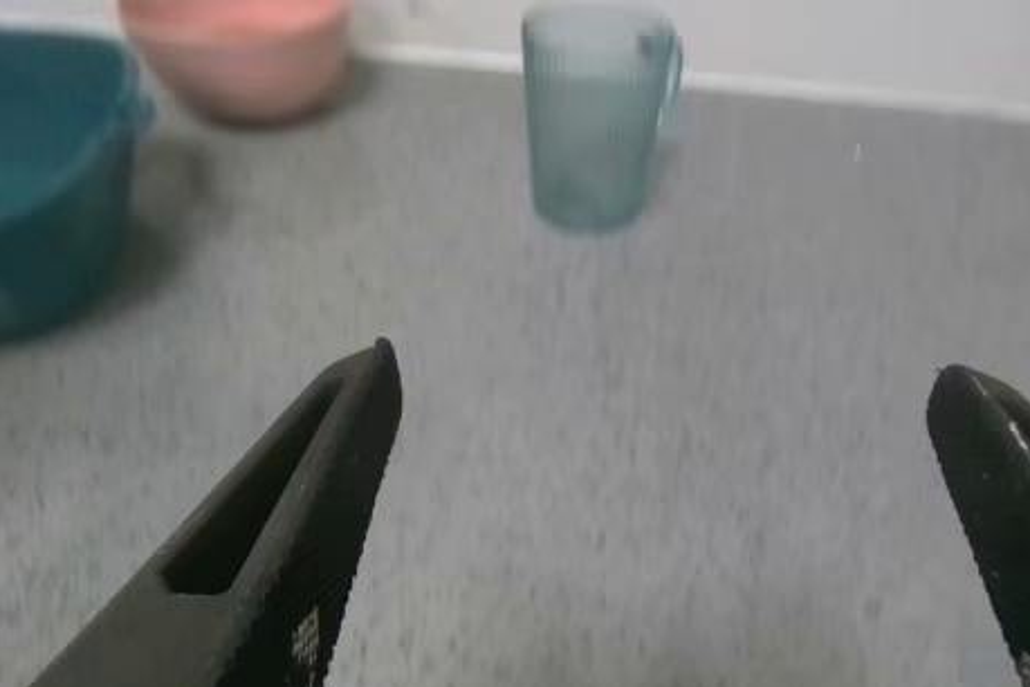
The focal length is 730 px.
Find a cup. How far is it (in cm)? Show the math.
Pixel: (595, 113)
Endpoints: (526, 117), (667, 117)
Span in the image = 667 - 526 = 141 px
Physical span ~ 8.1 cm
Depth = focal length * physical span / span in the image = 730 * 8.1 / 141 = 41.9 cm
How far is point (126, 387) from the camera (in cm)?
33.8
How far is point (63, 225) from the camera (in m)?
0.320
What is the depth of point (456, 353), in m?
0.370
